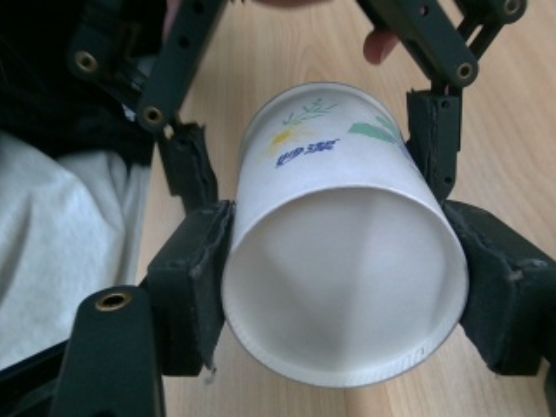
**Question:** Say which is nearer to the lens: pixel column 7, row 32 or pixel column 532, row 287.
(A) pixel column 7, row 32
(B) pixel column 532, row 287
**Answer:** (B) pixel column 532, row 287

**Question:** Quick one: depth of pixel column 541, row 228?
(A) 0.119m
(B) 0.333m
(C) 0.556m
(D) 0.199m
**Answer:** (D) 0.199m

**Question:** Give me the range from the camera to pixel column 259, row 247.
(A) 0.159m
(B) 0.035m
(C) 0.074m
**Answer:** (C) 0.074m

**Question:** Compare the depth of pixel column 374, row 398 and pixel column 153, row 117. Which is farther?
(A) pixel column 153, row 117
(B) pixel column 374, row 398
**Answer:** (B) pixel column 374, row 398

